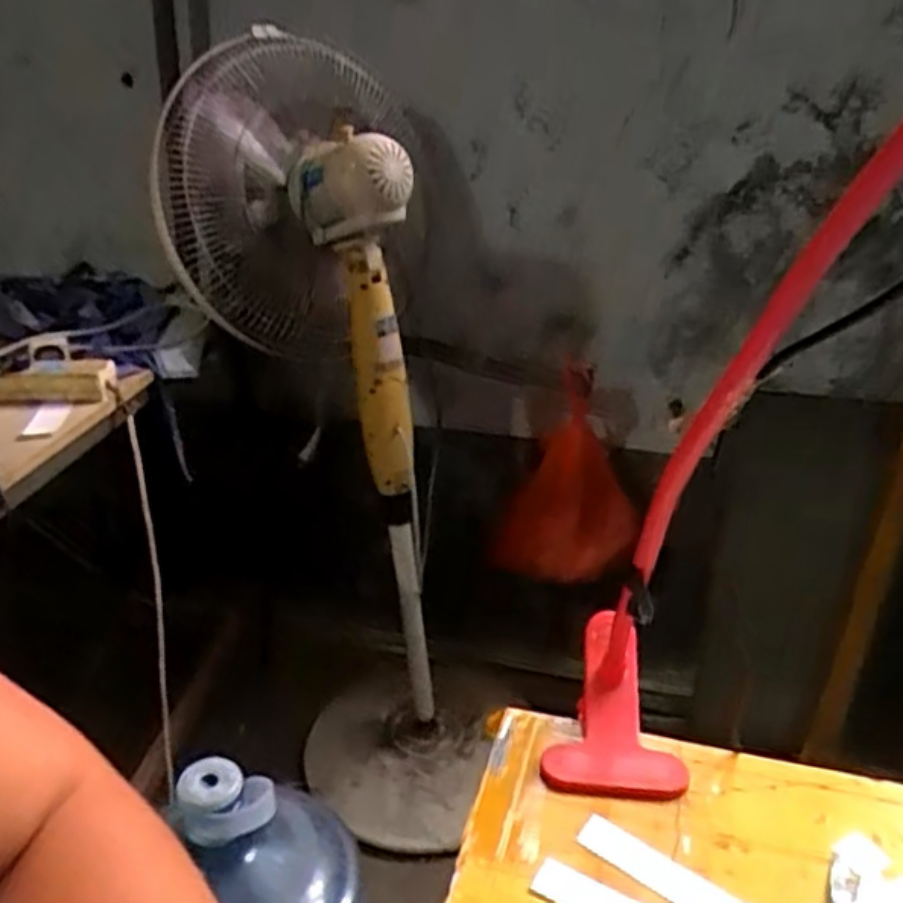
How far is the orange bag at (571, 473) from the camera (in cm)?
149.6
